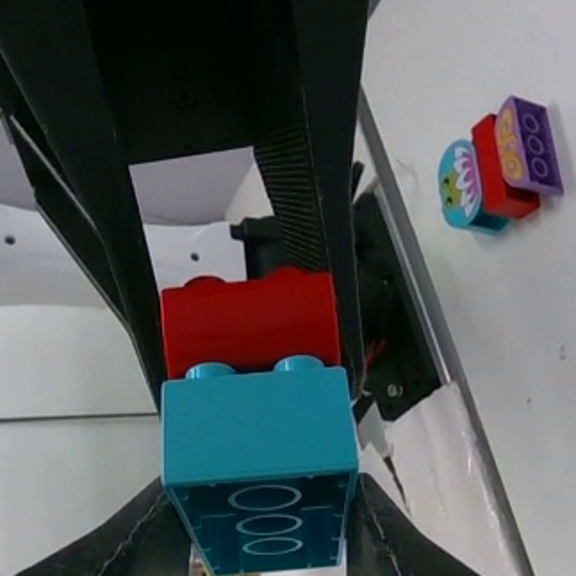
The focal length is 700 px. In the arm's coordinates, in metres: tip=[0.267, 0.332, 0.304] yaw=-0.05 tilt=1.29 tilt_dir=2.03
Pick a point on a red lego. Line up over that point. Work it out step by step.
Red lego: pixel (259, 321)
Spot straight below the gripper: right of the image
Gap right in the image ≈ 0.024 m (as if seen from straight overhead; perspective puts the point's pixel left of the landing spot)
Gap up in the image ≈ 0.028 m
Image right, in the arm's axes = (cos(yaw), sin(yaw)) = (cos(-0.05), sin(-0.05)) = (0.999, -0.050)
Image up, in the arm's axes = (-sin(yaw), cos(yaw)) = (0.050, 0.999)
Move = gap right × image right + gap up × image up = 0.024 × (0.999, -0.050) + 0.028 × (0.050, 0.999) = (0.025, 0.027) m
New position = tip + move = (0.267, 0.332) + (0.025, 0.027) = (0.292, 0.359) m
Distance to move = √(0.025² + 0.027²) = 0.037 m
Lined up before the move (within 0.02 m)? 0.037 ≥ 0.02, so no
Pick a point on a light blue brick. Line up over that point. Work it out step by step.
Light blue brick: pixel (259, 446)
Spot straight below the gripper: right of the image
Gap right in the image ≈ 0.033 m (as if seen from straight overhead; perspective puts the point's pixel left of the landing spot)
Gap up in the image ≈ 0.006 m
Image right, in the arm's axes = (cos(yaw), sin(yaw)) = (cos(-0.05), sin(-0.05)) = (0.999, -0.050)
Image up, in the arm's axes = (-sin(yaw), cos(yaw)) = (0.050, 0.999)
Move = gap right × image right + gap up × image up = 0.033 × (0.999, -0.050) + 0.006 × (0.050, 0.999) = (0.033, 0.004) m
New position = tip + move = (0.267, 0.332) + (0.033, 0.004) = (0.300, 0.336) m
Distance to move = √(0.033² + 0.004²) = 0.033 m
Lined up before the move (within 0.02 m)? 0.033 ≥ 0.02, so no
